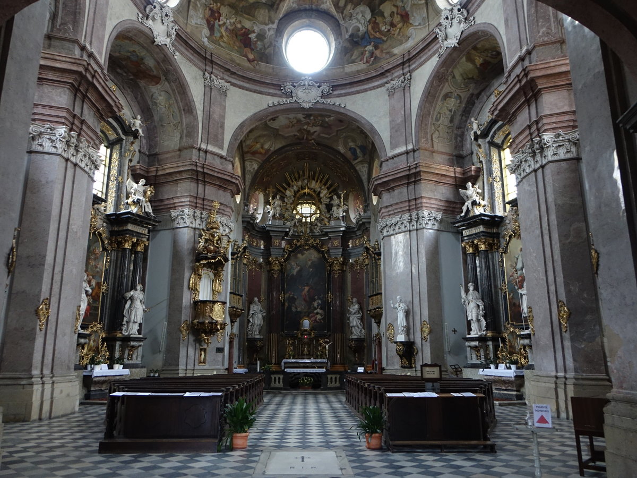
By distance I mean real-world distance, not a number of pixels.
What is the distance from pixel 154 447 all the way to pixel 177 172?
1240 centimetres

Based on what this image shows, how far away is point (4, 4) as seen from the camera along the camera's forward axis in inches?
185

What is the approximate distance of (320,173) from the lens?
1047 inches

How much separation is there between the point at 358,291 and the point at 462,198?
8.03 meters

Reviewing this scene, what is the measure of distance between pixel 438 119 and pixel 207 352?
11796mm

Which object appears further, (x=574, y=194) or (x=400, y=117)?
(x=400, y=117)

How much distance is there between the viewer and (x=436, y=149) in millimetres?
18719

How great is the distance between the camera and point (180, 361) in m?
16.3

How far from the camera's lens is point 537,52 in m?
11.3

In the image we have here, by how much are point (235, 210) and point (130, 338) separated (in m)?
8.55

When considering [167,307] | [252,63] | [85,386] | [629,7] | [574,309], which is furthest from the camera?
[252,63]

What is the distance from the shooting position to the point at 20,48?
5.78 m

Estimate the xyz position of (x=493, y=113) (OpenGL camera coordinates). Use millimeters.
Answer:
(4398, 3157, -12703)

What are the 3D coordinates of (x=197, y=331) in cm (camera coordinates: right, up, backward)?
(-402, -308, -1681)

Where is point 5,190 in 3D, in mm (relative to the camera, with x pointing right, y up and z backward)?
(-3358, 521, -5422)

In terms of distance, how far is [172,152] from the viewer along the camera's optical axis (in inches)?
726

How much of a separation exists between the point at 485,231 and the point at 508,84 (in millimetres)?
5786

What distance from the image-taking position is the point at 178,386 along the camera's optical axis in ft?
27.2

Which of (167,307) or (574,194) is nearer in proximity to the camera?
(574,194)

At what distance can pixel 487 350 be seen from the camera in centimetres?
1596

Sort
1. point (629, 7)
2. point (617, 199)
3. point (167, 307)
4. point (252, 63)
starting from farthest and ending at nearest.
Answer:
point (252, 63), point (167, 307), point (617, 199), point (629, 7)

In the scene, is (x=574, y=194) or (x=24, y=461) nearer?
(x=24, y=461)

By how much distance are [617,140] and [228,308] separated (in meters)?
15.8
